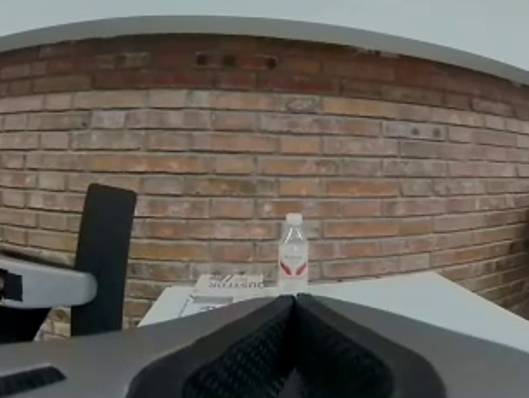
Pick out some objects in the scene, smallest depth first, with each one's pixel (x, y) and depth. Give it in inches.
clear plastic bottle: [293, 244], 20.5 in
white book: [211, 291], 22.4 in

